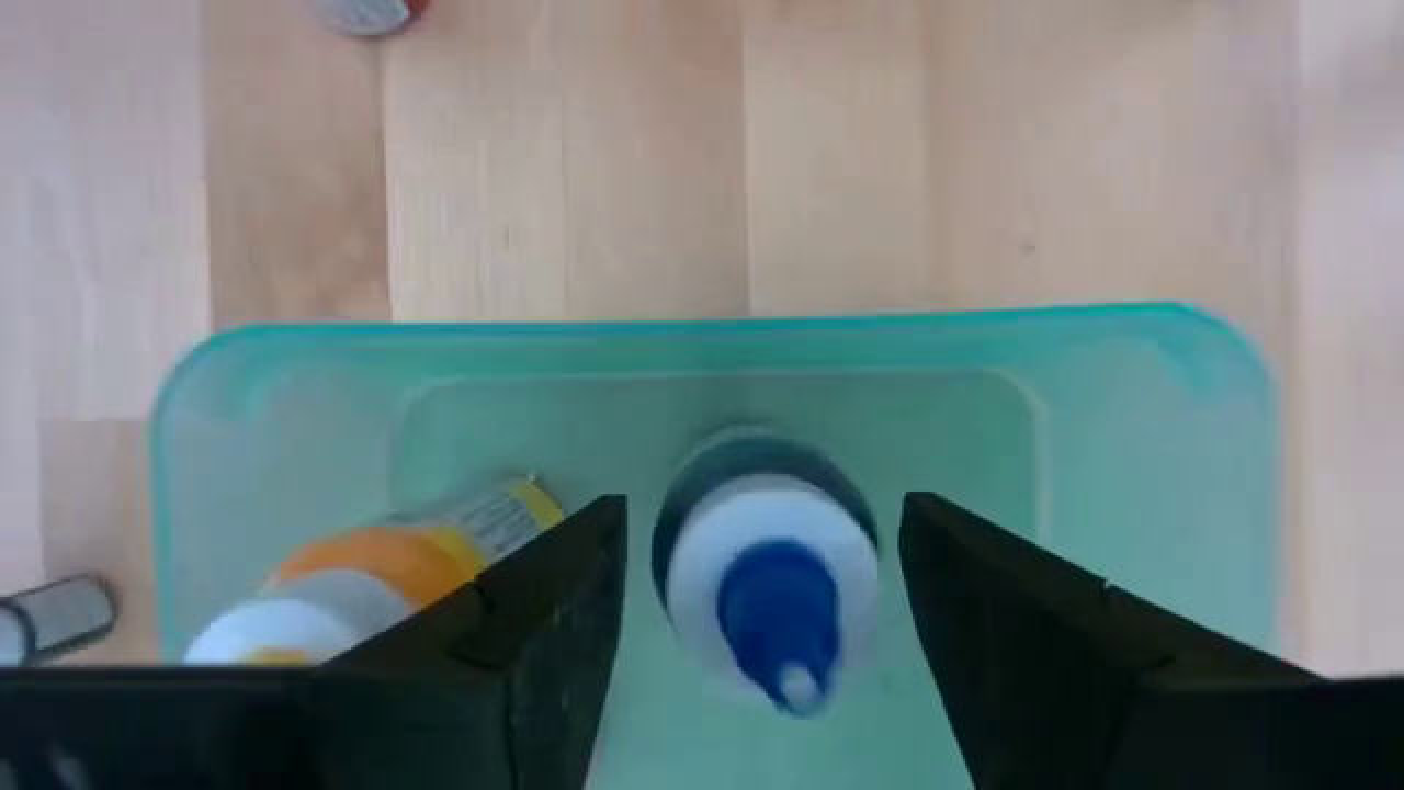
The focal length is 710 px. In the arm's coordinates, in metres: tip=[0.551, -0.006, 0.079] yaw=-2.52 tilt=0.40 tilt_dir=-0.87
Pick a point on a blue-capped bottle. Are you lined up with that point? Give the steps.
Blue-capped bottle: at (766, 591)
Spot straight below the gripper: (774, 526)
Gap right in the picture ~ -0.002 m
Gap up in the picture ~ -0.003 m
Picture right, in the arm's axes = (cos(yaw), sin(yaw)) = (cos(-2.52), sin(-2.52)) = (-0.813, -0.582)
Picture up, in the arm's axes = (-sin(yaw), cos(yaw)) = (0.582, -0.813)
Move = gap right * picture right + gap up * picture up = -0.002 * (-0.813, -0.582) + (-0.003) * (0.582, -0.813) = (0.000, 0.004) m
Target = tip + move = (0.551, -0.006) + (0.000, 0.004) = (0.551, -0.002) m
Length of the move = sqrt(0.000**2 + 0.004**2) = 0.004 m
Lined up (within 0.02 m)? 0.004 < 0.02, so yes
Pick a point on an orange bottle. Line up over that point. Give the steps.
Orange bottle: at (360, 582)
Spot straight below the gripper: (774, 526)
Gap right in the picture ~ -0.056 m
Gap up in the picture ~ -0.006 m
Picture right, in the arm's axes = (cos(yaw), sin(yaw)) = (cos(-2.52), sin(-2.52)) = (-0.813, -0.582)
Picture up, in the arm's axes = (-sin(yaw), cos(yaw)) = (0.582, -0.813)
Move = gap right * picture right + gap up * picture up = -0.056 * (-0.813, -0.582) + (-0.006) * (0.582, -0.813) = (0.042, 0.037) m
Target = tip + move = (0.551, -0.006) + (0.042, 0.037) = (0.593, 0.031) m
Length of the move = sqrt(0.042**2 + 0.037**2) = 0.056 m
Lined up to begin with (within 0.02 m)? 0.056 >= 0.02, so no
